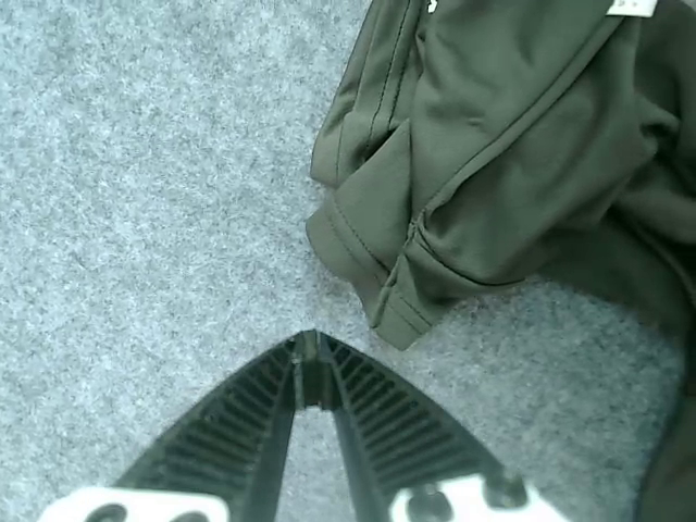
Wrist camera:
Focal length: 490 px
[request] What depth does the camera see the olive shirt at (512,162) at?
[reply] 18.2 cm.
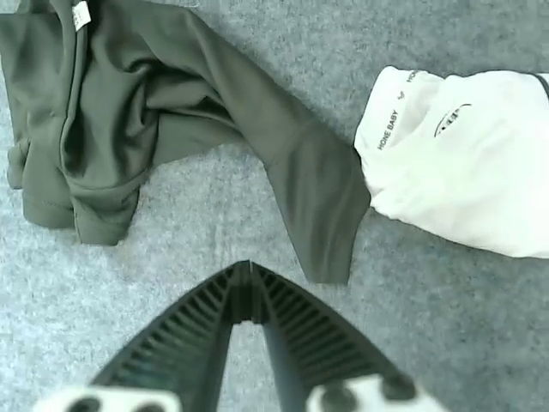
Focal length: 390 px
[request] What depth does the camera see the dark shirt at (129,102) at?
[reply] 25.3 cm.
